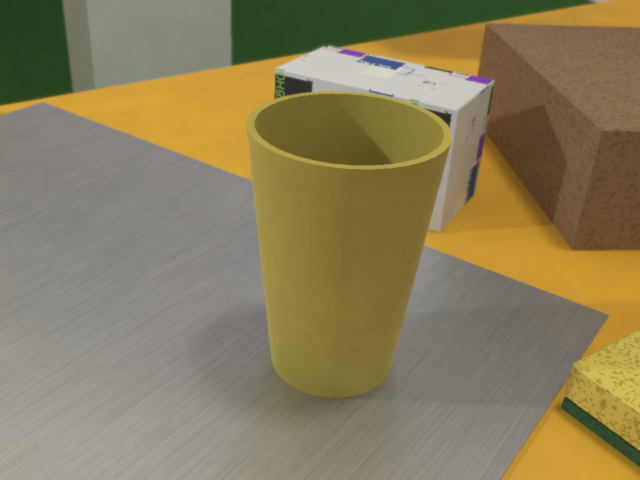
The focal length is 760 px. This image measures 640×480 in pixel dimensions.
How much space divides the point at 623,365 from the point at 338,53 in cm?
26.9

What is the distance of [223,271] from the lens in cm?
39.2

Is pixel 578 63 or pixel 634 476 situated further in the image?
pixel 578 63

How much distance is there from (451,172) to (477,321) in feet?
0.325

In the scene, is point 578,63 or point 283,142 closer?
point 283,142

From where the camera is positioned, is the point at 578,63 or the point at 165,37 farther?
the point at 165,37

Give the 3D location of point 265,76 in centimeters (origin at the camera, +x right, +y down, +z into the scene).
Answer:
(-4.9, -14.6, 67.5)

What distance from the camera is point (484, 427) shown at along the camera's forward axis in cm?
30.3

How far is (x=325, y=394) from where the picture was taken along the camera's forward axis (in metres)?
0.313

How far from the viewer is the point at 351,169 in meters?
0.249

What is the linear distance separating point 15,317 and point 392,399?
17.7 cm

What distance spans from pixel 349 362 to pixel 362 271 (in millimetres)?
46

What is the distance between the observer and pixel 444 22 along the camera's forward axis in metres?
4.304

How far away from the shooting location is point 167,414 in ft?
0.986

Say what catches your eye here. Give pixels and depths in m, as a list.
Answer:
- cup (341,229): 0.264 m

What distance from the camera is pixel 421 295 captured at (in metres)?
0.383

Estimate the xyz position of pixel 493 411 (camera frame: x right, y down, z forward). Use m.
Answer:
(0.071, 0.071, 0.312)

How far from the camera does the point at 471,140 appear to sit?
0.445 m
